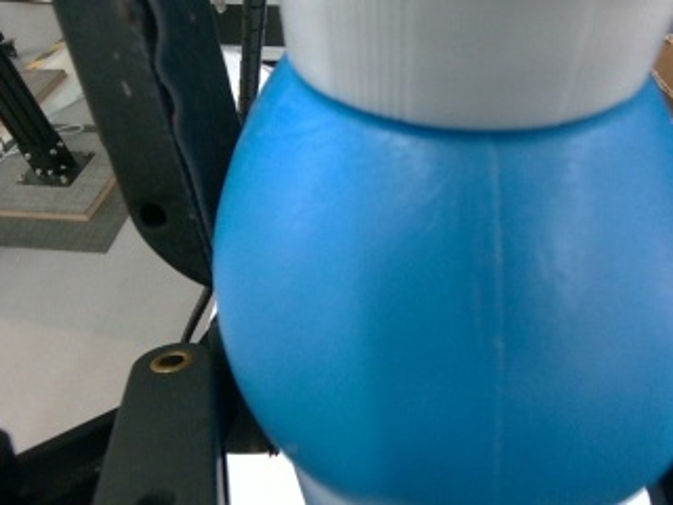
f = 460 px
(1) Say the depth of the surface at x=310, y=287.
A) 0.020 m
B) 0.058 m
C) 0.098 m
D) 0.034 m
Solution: B) 0.058 m
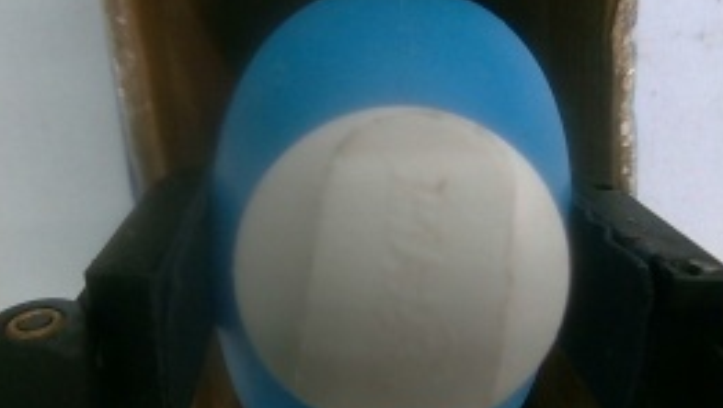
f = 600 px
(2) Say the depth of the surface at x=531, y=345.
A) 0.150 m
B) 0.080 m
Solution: B) 0.080 m
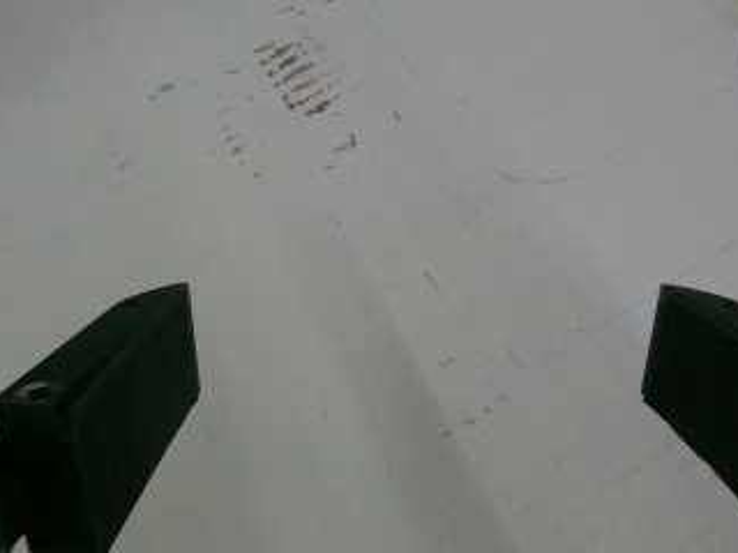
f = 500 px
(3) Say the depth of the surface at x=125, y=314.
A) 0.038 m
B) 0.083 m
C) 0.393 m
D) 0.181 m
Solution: B) 0.083 m
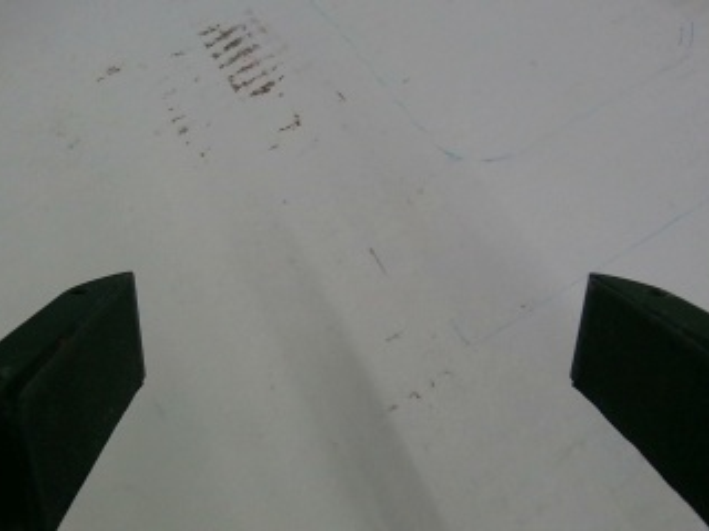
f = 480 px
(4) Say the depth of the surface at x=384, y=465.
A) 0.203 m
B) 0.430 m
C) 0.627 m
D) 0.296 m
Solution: A) 0.203 m
